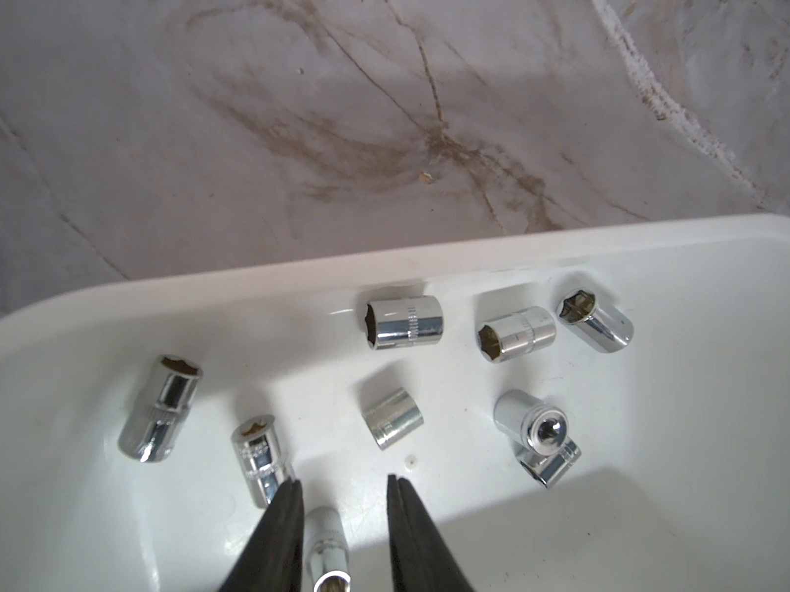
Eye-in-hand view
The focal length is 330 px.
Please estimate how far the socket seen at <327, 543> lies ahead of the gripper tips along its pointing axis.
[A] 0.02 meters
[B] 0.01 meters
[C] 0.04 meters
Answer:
B
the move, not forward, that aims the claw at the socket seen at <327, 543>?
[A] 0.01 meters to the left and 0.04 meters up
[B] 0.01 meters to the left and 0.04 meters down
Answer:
B
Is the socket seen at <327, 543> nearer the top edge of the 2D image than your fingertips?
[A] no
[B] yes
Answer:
A
